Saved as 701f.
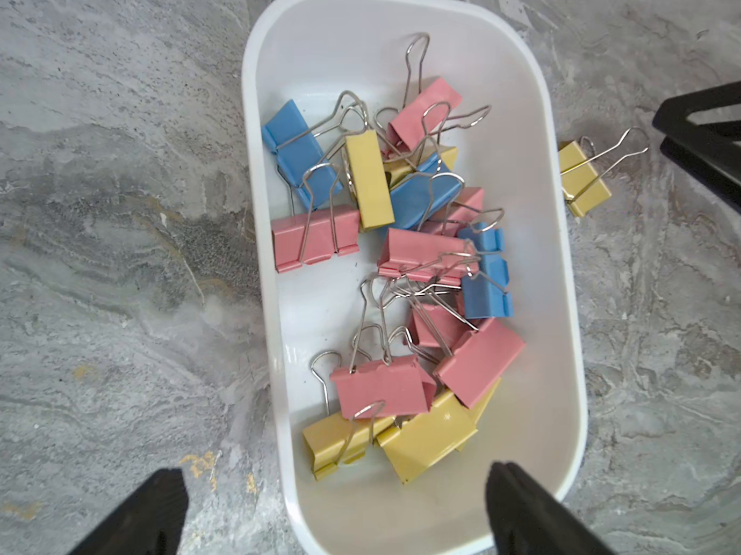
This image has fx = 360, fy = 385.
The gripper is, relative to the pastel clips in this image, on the left.
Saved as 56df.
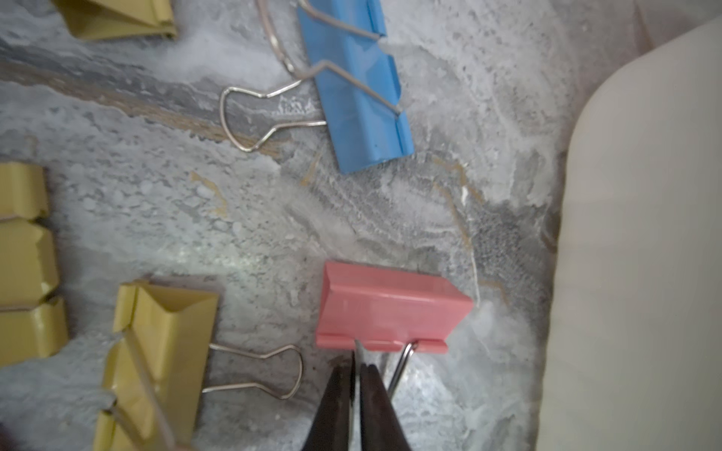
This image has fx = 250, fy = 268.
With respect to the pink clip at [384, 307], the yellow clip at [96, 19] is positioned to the left in the frame.
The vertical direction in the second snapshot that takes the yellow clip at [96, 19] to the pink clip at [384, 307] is down.
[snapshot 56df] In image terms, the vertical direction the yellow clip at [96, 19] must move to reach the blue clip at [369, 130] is down.
